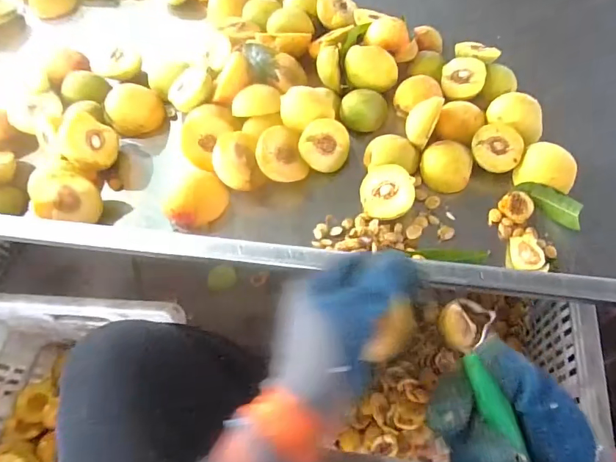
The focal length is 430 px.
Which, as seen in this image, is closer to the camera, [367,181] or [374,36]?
[367,181]

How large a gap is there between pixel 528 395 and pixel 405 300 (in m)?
0.10

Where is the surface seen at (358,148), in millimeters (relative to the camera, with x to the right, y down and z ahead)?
(62, -98, 501)

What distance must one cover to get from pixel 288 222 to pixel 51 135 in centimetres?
28.9

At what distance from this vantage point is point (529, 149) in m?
0.43

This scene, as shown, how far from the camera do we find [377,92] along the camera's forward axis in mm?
501

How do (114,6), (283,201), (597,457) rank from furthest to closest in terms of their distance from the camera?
(114,6) → (283,201) → (597,457)

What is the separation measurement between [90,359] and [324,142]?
0.29 metres

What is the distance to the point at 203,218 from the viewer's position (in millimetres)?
488

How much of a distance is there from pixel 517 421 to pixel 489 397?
2.2 centimetres

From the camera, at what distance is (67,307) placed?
2.056 ft

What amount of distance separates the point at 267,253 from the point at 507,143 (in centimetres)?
28.0

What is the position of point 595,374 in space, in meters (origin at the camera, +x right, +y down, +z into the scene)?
(0.337, 0.169, 0.466)

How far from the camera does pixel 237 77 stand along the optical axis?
530 millimetres

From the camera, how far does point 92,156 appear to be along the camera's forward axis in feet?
1.71

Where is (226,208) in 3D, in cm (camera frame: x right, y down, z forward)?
(-8.7, -2.5, 49.7)

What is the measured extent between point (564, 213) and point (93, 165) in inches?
20.24

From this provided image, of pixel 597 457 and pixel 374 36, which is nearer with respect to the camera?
pixel 597 457

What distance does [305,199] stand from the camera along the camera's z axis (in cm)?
49.6

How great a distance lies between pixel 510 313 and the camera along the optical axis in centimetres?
73.6

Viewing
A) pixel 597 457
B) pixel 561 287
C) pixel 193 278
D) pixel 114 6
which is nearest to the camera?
pixel 597 457

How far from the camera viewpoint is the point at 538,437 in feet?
0.84

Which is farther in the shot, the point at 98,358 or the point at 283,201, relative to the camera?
the point at 283,201
